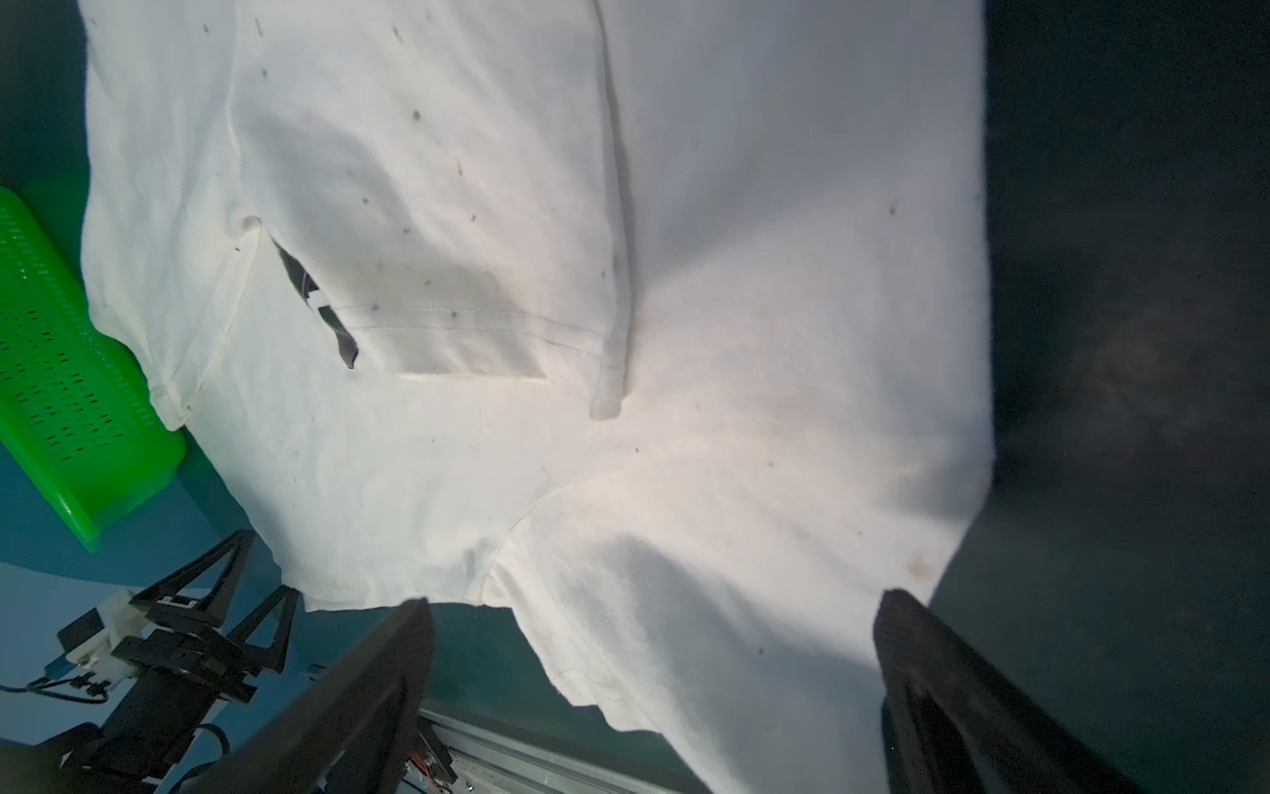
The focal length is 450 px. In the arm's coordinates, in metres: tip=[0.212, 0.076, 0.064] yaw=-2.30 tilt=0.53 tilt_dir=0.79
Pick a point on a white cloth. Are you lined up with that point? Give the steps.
White cloth: pixel (694, 538)
Going straight down, the gripper lands at: (719, 482)
Offset right in the image ≈ -0.007 m
Offset up in the image ≈ -0.025 m
Image right, in the arm's axes = (cos(yaw), sin(yaw)) = (cos(-2.30), sin(-2.30)) = (-0.666, -0.746)
Image up, in the arm's axes = (-sin(yaw), cos(yaw)) = (0.746, -0.666)
Move = offset right × image right + offset up × image up = -0.007 × (-0.666, -0.746) + (-0.025) × (0.746, -0.666) = (-0.014, 0.022) m
Target = tip + move = (0.212, 0.076) + (-0.014, 0.022) = (0.198, 0.098) m
Distance to move = √((-0.014)² + 0.022²) = 0.026 m
Lined up (within 0.02 m)? 0.026 ≥ 0.02, so no
